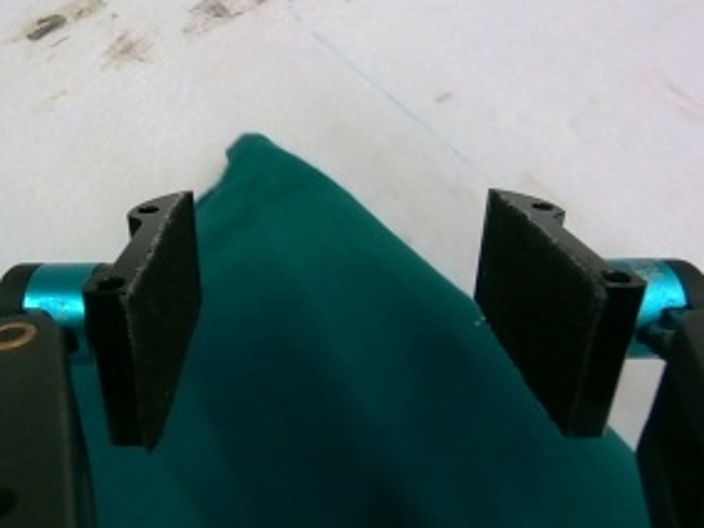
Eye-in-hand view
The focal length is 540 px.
Question: What's the depth of the spot at pixel <648, 296> in this frame?
Answer: Approximately 8.3 cm.

Question: Estimate the camera's range to the spot at pixel <497, 427>.
Answer: Approximately 11.1 cm.

Question: Give me the depth of the spot at pixel <53, 338>.
Answer: Approximately 6.5 cm.

Question: Is the spot at pixel <365, 254> out past 34 cm from the camera? Return a boolean.
Answer: False

Question: Estimate, in the real 3D scene, the distance from the spot at pixel <566, 50> to the spot at pixel <648, 296>.
Answer: Approximately 12.0 cm.

Question: From this vantage point, how far off is the spot at pixel <566, 50>?
Answer: Approximately 17.6 cm.

Question: I want to know how far the spot at pixel <278, 159> is from the camera.
Answer: Approximately 16.3 cm.

